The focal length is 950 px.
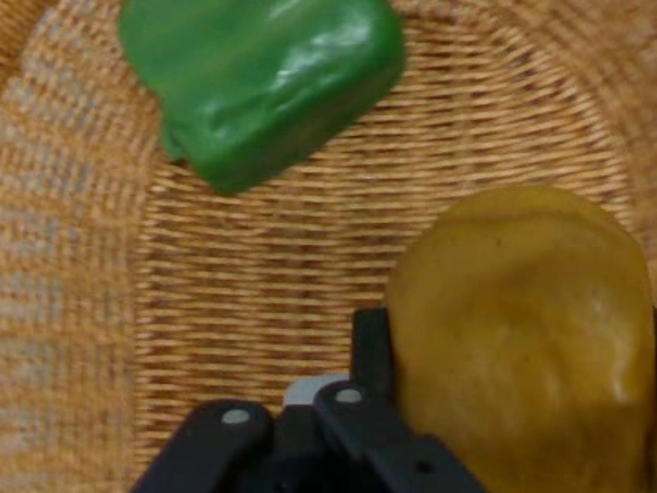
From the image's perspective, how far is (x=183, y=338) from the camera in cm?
33.5

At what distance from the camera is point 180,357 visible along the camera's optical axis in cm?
33.5

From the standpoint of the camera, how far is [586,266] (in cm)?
16.4

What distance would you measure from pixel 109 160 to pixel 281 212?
0.065 meters

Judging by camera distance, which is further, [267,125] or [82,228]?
[82,228]

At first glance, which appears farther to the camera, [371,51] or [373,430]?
[371,51]

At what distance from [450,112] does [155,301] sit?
123 mm

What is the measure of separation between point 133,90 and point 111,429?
119 millimetres

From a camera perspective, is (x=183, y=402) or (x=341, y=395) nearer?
(x=341, y=395)

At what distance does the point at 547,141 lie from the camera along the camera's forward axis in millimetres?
303

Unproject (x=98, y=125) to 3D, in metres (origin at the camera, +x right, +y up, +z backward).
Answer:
(-0.081, 0.042, -0.338)

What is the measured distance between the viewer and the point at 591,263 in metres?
0.165

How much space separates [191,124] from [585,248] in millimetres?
144

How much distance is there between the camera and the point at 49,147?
1.078 ft

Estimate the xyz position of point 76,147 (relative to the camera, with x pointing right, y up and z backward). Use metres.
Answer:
(-0.087, 0.034, -0.335)

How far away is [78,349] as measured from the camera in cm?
33.5

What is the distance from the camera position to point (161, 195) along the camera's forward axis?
344mm

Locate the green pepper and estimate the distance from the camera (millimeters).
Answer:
(262, 41), 274 millimeters
